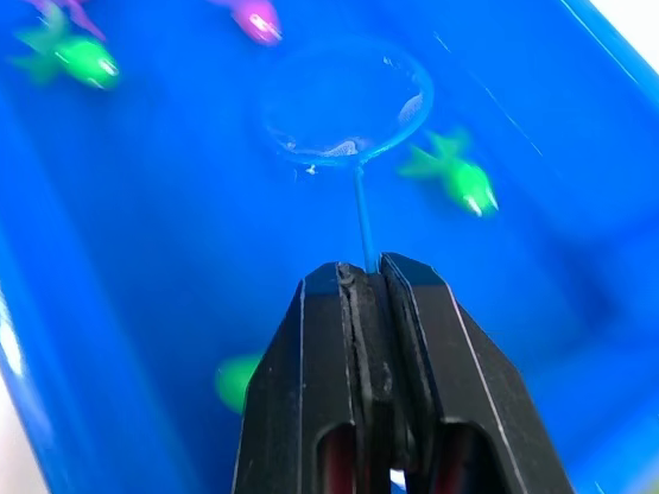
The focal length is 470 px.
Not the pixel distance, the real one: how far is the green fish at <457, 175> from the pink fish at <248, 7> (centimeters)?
11.1 centimetres.
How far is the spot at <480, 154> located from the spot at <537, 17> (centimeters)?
5.3 centimetres.
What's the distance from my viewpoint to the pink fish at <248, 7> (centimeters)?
19.1 centimetres.
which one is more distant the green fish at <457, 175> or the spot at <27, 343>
The green fish at <457, 175>.
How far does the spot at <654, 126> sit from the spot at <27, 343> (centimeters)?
18.6 centimetres.
